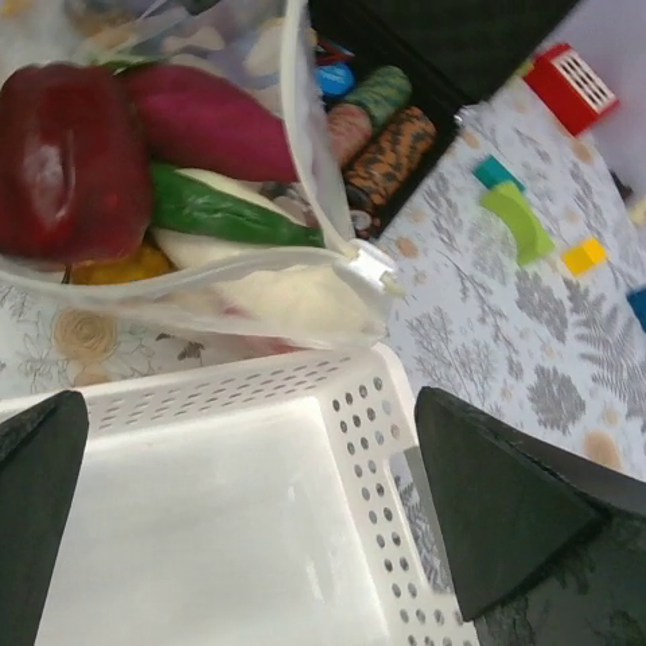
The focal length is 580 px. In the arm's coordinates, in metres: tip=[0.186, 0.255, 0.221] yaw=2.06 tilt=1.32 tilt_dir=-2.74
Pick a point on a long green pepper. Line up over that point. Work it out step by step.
Long green pepper: pixel (229, 216)
Where the gripper would land: (124, 509)
Error right in the image ~ 0.014 m
Error up in the image ~ 0.108 m
Image right, in the arm's axes = (cos(yaw), sin(yaw)) = (cos(2.06), sin(2.06)) = (-0.470, 0.883)
Image up, in the arm's axes = (-sin(yaw), cos(yaw)) = (-0.883, -0.470)
Move = error right * image right + error up * image up = 0.014 * (-0.470, 0.883) + 0.108 * (-0.883, -0.470) = (-0.102, -0.038) m
New position = tip + move = (0.186, 0.255) + (-0.102, -0.038) = (0.084, 0.217) m
Distance to move = sqrt((-0.102)**2 + (-0.038)**2) = 0.109 m
Lined up before moving (within 0.02 m)? 0.109 >= 0.02, so no
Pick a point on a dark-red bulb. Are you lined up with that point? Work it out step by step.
Dark-red bulb: pixel (54, 162)
Where the gripper would land: (124, 509)
Error right in the image ~ -0.060 m
Error up in the image ~ 0.098 m
Image right, in the arm's axes = (cos(yaw), sin(yaw)) = (cos(2.06), sin(2.06)) = (-0.470, 0.883)
Image up, in the arm's axes = (-sin(yaw), cos(yaw)) = (-0.883, -0.470)
Move = error right * image right + error up * image up = -0.060 * (-0.470, 0.883) + 0.098 * (-0.883, -0.470) = (-0.058, -0.099) m
New position = tip + move = (0.186, 0.255) + (-0.058, -0.099) = (0.128, 0.156) m
Distance to move = sqrt((-0.058)**2 + (-0.099)**2) = 0.115 m
Lined up (within 0.02 m)? 0.115 >= 0.02, so no
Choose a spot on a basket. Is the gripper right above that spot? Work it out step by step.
Basket: pixel (216, 512)
Where the gripper would land: (124, 509)
Error right in the image ~ 0.055 m
Error up in the image ~ 0.001 m
Image right, in the arm's axes = (cos(yaw), sin(yaw)) = (cos(2.06), sin(2.06)) = (-0.470, 0.883)
Image up, in the arm's axes = (-sin(yaw), cos(yaw)) = (-0.883, -0.470)
Move = error right * image right + error up * image up = 0.055 * (-0.470, 0.883) + 0.001 * (-0.883, -0.470) = (-0.027, 0.048) m
New position = tip + move = (0.186, 0.255) + (-0.027, 0.048) = (0.159, 0.303) m
Distance to move = sqrt((-0.027)**2 + 0.048**2) = 0.055 m
Lined up (within 0.02 m)? 0.055 >= 0.02, so no
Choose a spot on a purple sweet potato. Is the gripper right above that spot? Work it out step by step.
Purple sweet potato: pixel (209, 121)
Where the gripper would land: (124, 509)
Error right in the image ~ 0.000 m
Error up in the image ~ 0.144 m
Image right, in the arm's axes = (cos(yaw), sin(yaw)) = (cos(2.06), sin(2.06)) = (-0.470, 0.883)
Image up, in the arm's axes = (-sin(yaw), cos(yaw)) = (-0.883, -0.470)
Move = error right * image right + error up * image up = 0.000 * (-0.470, 0.883) + 0.144 * (-0.883, -0.470) = (-0.127, -0.068) m
New position = tip + move = (0.186, 0.255) + (-0.127, -0.068) = (0.059, 0.187) m
Distance to move = sqrt((-0.127)**2 + (-0.068)**2) = 0.144 m
Lined up (within 0.02 m)? 0.144 >= 0.02, so no
